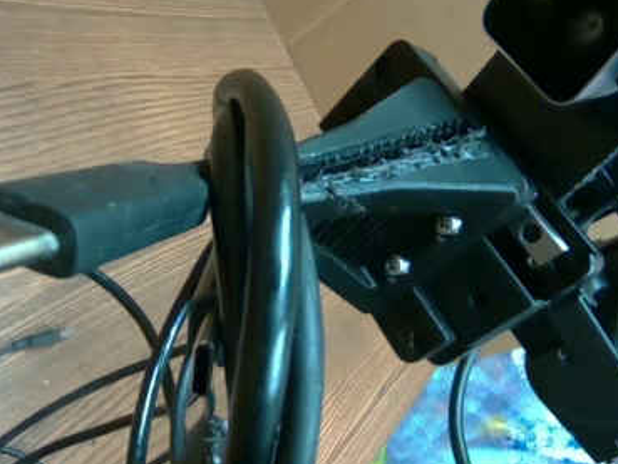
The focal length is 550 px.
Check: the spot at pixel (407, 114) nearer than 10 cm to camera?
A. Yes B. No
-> B.
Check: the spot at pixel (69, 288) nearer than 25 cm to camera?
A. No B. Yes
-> A.
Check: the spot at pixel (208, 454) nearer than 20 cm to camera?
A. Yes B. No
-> A.
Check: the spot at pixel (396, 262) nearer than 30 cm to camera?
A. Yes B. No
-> A.
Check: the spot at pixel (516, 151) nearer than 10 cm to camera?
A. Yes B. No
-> B.
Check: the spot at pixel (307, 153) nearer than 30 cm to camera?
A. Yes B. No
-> A.
